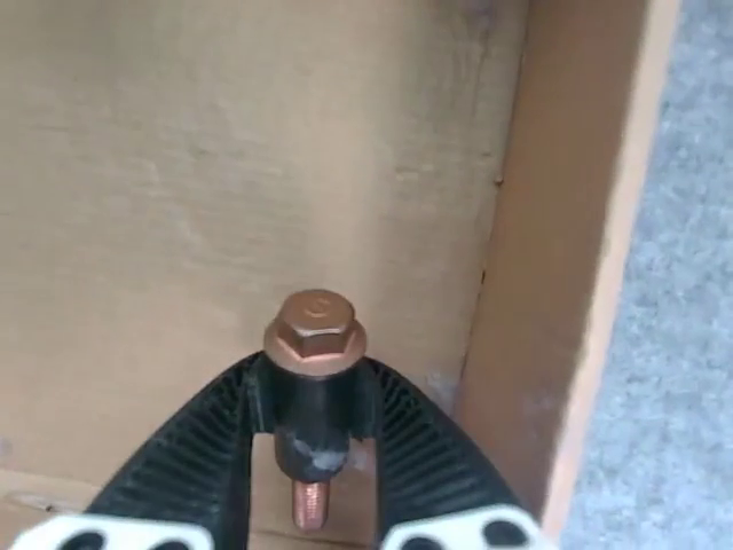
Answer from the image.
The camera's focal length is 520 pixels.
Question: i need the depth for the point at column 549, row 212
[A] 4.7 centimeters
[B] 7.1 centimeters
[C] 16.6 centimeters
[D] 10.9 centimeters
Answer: D

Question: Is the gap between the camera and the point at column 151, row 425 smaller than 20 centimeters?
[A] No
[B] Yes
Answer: B

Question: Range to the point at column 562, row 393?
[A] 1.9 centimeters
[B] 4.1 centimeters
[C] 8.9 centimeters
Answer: C

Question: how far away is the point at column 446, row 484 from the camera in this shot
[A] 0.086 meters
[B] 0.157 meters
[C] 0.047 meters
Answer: A

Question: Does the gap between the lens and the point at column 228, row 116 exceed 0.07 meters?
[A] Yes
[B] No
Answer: A

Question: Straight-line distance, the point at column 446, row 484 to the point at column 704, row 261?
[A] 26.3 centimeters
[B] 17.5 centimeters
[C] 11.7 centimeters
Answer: C

